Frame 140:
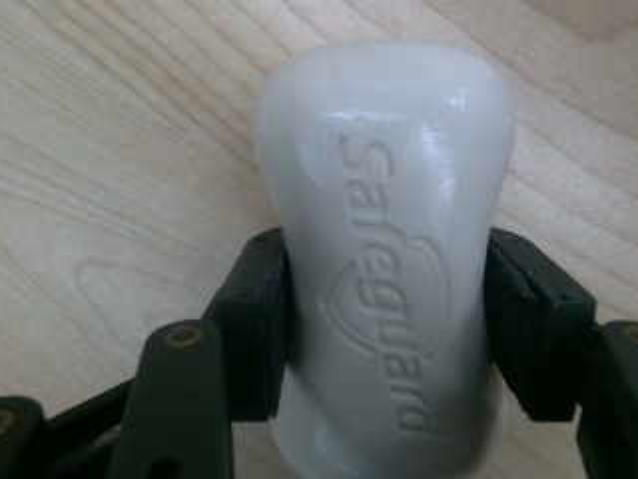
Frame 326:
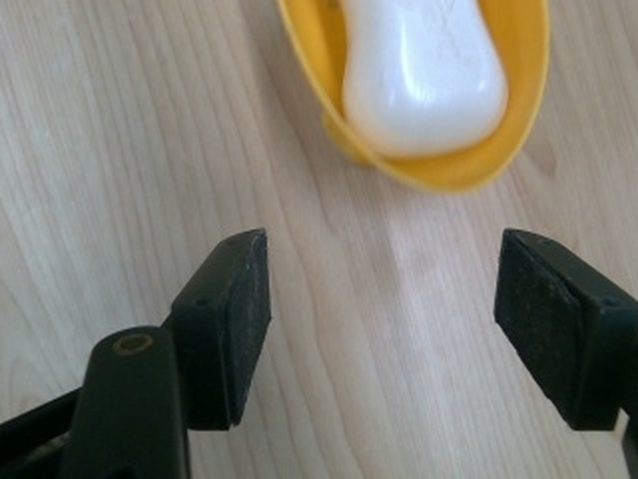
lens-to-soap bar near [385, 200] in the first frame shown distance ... 6 centimeters.
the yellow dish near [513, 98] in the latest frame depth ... 13 centimeters.
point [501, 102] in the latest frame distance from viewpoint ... 13 centimeters.
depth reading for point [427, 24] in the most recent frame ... 12 centimeters.
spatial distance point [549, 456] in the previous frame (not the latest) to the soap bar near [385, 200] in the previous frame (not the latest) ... 9 centimeters.
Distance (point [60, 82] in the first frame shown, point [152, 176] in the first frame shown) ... 3 centimeters.
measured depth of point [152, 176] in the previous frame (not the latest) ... 11 centimeters.
